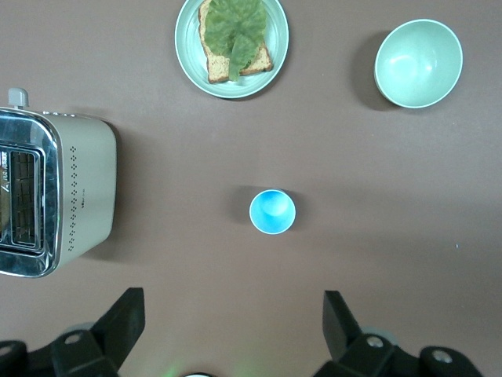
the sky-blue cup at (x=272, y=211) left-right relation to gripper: Right
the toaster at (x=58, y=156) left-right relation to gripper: Left
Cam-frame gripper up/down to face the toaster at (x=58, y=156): Up
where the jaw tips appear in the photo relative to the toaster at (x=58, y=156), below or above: Below
